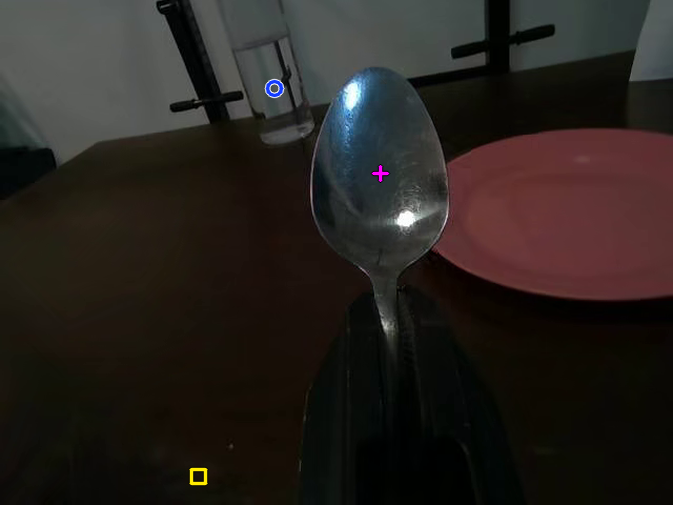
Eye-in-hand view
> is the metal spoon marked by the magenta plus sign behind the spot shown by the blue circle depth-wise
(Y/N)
N
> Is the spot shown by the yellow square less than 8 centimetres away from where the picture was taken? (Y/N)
N
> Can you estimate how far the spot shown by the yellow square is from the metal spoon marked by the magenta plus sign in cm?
15.7 centimetres
